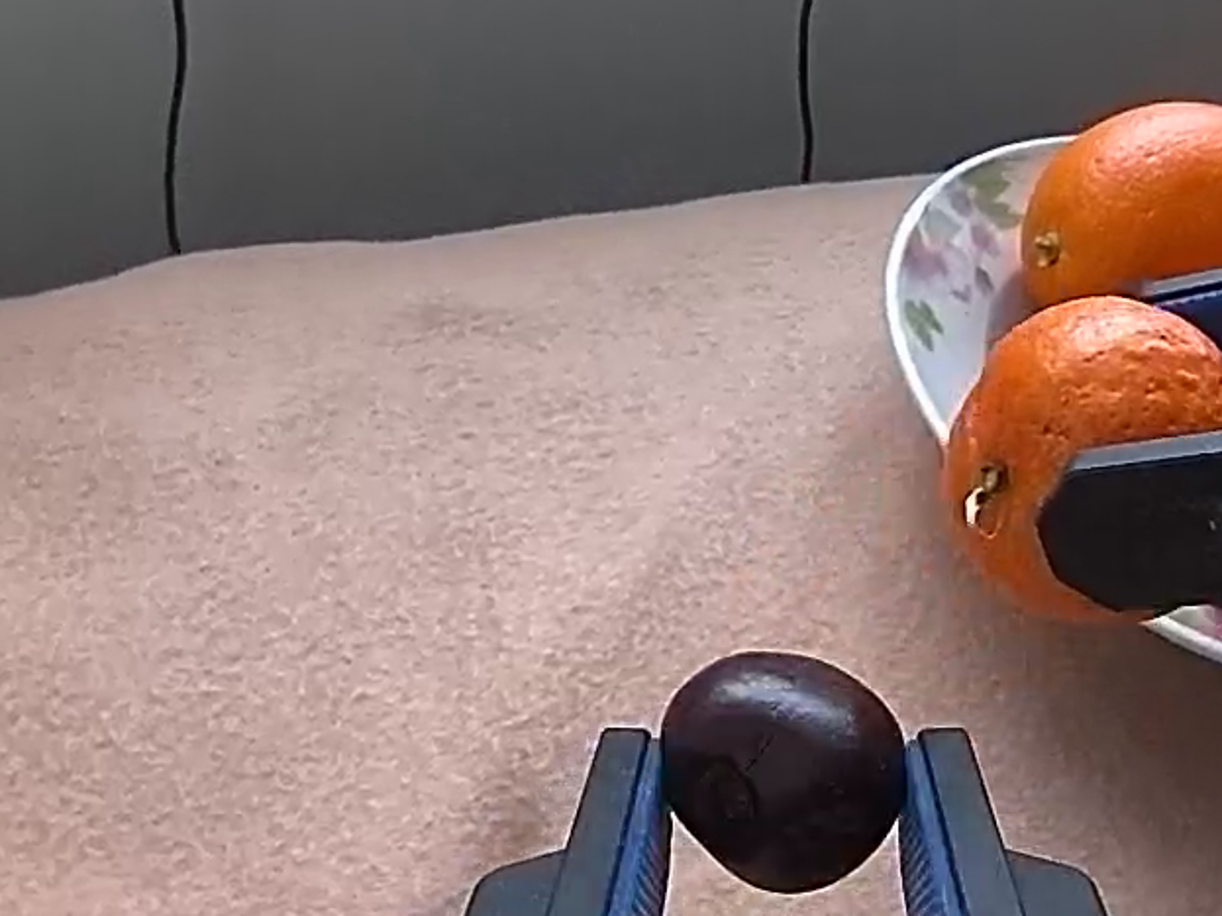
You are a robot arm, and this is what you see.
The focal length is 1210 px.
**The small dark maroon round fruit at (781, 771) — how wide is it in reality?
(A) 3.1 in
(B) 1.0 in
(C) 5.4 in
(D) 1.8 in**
(B) 1.0 in

